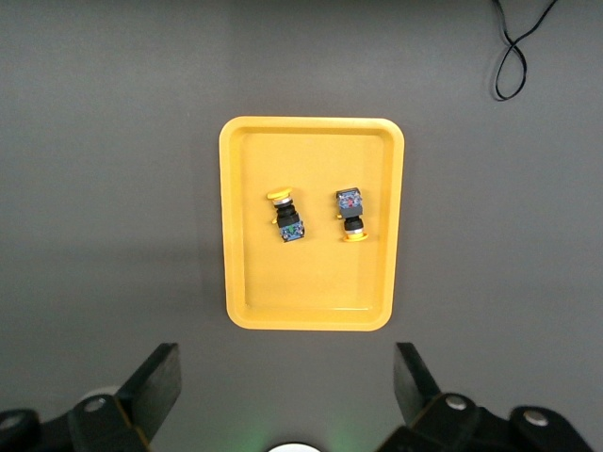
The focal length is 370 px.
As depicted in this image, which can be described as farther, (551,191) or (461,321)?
(461,321)

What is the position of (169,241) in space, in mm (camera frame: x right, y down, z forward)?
(-219, 23, 591)

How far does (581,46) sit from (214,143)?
1.783 ft

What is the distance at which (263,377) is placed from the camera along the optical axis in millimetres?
649

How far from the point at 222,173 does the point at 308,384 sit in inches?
15.74

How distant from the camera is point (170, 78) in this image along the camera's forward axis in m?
0.530

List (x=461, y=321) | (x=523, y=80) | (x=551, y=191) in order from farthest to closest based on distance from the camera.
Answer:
(x=461, y=321), (x=551, y=191), (x=523, y=80)

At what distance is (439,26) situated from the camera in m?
0.506

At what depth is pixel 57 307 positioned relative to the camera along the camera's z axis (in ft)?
2.045

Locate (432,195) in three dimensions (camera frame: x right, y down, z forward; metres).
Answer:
(0.199, -0.050, 0.563)

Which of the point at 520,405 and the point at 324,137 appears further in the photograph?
the point at 520,405

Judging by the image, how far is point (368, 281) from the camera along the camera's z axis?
598mm

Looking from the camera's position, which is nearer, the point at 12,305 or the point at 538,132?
the point at 538,132

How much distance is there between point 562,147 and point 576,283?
0.228 m

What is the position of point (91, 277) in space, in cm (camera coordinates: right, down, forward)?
(-35.7, 8.4, 60.9)

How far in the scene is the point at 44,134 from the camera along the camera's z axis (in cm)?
55.4

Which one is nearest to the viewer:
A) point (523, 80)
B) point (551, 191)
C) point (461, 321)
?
point (523, 80)

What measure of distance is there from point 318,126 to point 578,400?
2.185 feet

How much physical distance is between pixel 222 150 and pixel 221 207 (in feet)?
0.281

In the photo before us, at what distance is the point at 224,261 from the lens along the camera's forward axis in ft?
1.957

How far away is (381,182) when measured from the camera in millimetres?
557

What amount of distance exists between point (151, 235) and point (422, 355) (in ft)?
1.646

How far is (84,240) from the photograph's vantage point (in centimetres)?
59.4
